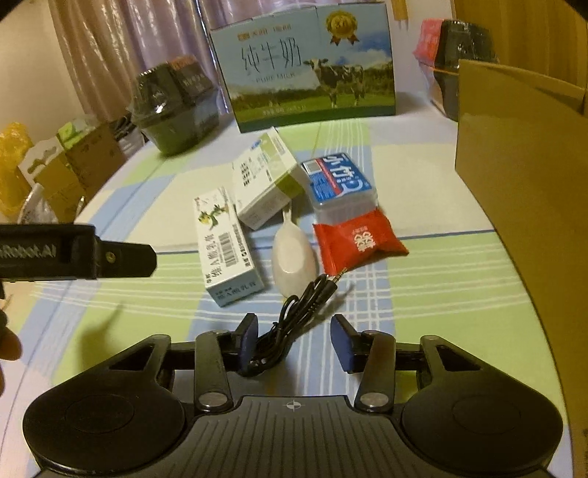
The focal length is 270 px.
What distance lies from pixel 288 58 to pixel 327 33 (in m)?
0.072

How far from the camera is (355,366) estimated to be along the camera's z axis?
0.315ft

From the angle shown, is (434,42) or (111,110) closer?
(434,42)

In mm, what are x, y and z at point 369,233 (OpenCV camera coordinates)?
(56, -15, 196)

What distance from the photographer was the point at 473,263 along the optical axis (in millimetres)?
177

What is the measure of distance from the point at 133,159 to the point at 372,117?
49.6 cm

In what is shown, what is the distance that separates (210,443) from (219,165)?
0.377m

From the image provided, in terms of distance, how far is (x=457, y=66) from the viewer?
273 millimetres

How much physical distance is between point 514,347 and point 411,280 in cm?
8.9

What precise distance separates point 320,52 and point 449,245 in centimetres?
32.9

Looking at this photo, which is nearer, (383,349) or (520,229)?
(383,349)

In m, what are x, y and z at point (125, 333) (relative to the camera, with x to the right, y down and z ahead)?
(-0.141, 0.066, 0.196)

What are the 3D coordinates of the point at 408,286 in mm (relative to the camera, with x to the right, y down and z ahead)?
(80, 22, 178)

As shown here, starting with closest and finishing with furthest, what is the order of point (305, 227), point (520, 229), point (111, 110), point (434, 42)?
1. point (520, 229)
2. point (305, 227)
3. point (434, 42)
4. point (111, 110)

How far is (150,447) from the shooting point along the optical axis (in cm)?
3.8

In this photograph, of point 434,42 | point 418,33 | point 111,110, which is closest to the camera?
point 434,42

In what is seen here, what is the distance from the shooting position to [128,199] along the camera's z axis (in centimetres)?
37.0

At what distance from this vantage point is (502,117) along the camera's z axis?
13.8 cm

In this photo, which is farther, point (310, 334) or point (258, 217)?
point (258, 217)

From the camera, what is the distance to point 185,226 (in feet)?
0.929

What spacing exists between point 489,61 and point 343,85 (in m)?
0.239

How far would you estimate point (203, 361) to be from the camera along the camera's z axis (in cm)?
7.4

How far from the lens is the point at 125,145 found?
3.739ft
